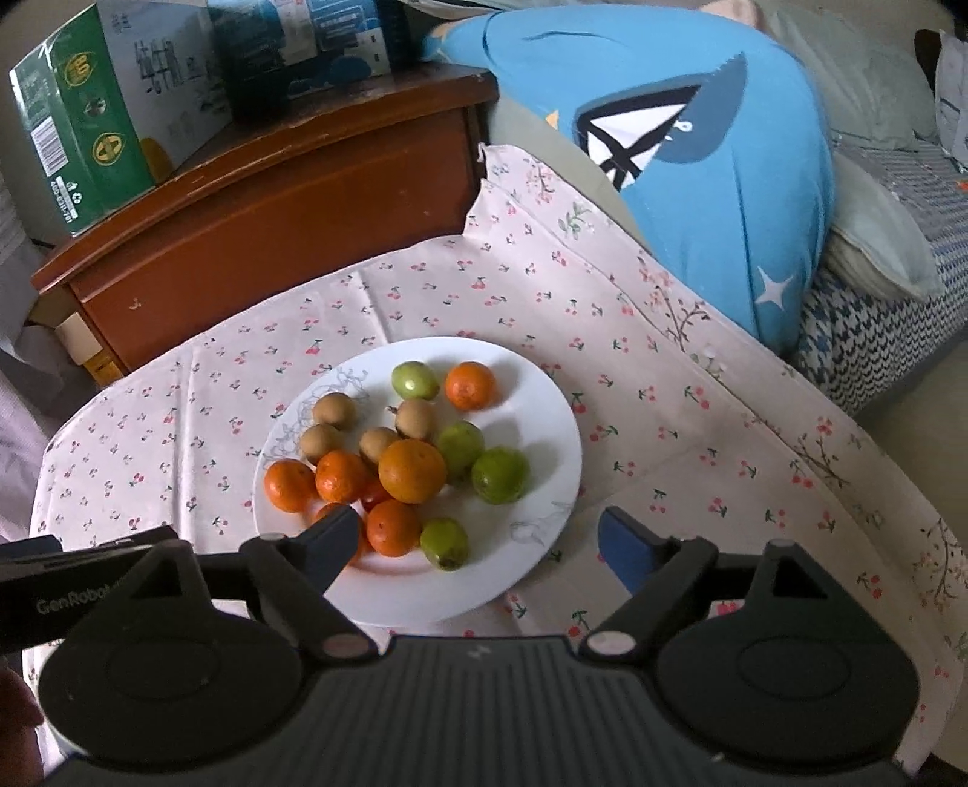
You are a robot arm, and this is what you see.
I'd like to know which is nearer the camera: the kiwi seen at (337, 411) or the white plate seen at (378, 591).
The white plate

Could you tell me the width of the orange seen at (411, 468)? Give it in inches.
1.4 in

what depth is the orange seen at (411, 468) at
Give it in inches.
8.7 in

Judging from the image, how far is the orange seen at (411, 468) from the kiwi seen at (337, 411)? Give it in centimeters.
8.7 cm

